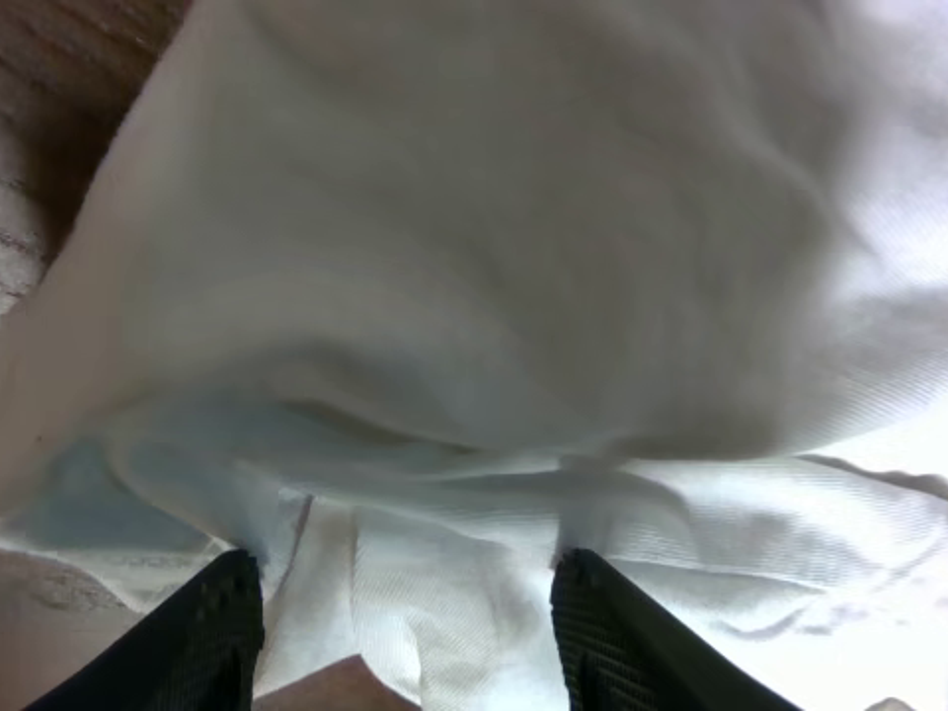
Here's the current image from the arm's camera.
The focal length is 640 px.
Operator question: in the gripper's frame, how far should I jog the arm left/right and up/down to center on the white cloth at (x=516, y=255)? 0.6 inches to the right, 1.8 inches up
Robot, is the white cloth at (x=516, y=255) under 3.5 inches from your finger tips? yes
